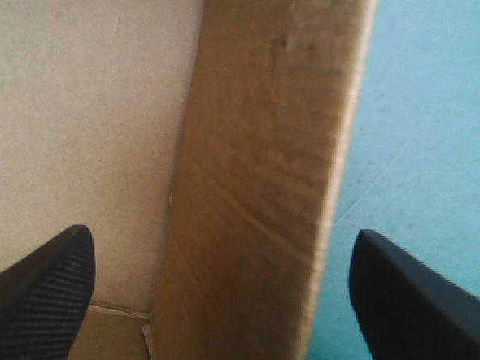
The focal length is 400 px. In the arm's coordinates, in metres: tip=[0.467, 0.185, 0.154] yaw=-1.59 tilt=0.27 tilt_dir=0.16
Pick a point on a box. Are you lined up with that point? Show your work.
Box: at (81, 63)
Where the gripper would land: (227, 207)
Error right in the image ≈ -0.064 m
Error up in the image ≈ 0.063 m
Image right, in the arm's axes = (cos(yaw), sin(yaw)) = (cos(-1.59), sin(-1.59)) = (-0.019, -1.000)
Image up, in the arm's axes = (-sin(yaw), cos(yaw)) = (1.000, -0.019)
Move = error right × image right + error up × image up = -0.064 × (-0.019, -1.000) + 0.063 × (1.000, -0.019) = (0.064, 0.063) m
Target = tip + move = (0.467, 0.185) + (0.064, 0.063) = (0.531, 0.248) m
Length of the move = √(0.064² + 0.063²) = 0.090 m
Lined up (within 0.02 m)? 0.090 ≥ 0.02, so no
